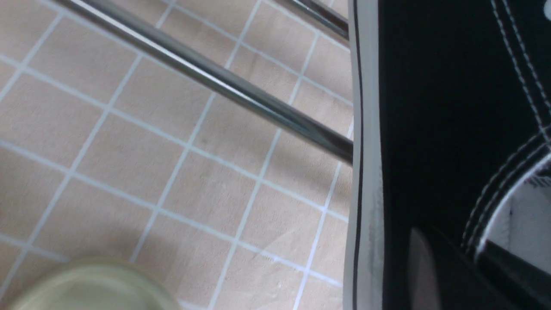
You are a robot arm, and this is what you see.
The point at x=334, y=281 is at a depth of 24.4 centimeters.
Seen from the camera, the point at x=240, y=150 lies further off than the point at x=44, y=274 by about 5.4 centimeters.
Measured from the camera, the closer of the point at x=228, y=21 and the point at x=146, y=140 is the point at x=146, y=140.
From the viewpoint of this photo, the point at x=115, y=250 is 20.7 centimeters away.
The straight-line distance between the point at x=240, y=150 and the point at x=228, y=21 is 9.2 centimeters.
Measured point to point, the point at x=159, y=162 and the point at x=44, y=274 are 8.0 centimeters apart.
